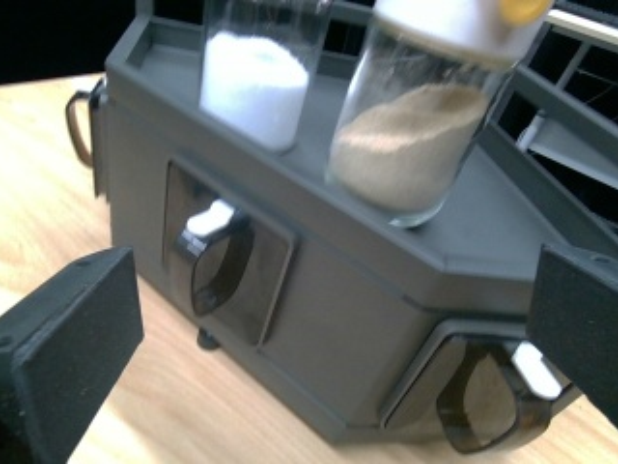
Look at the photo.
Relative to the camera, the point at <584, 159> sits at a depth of 179 cm.
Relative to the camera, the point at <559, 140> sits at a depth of 185 cm.
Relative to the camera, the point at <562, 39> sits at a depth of 169 cm.
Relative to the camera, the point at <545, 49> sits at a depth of 175 cm.
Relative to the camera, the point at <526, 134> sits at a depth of 191 cm.
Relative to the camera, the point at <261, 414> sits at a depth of 18 cm.
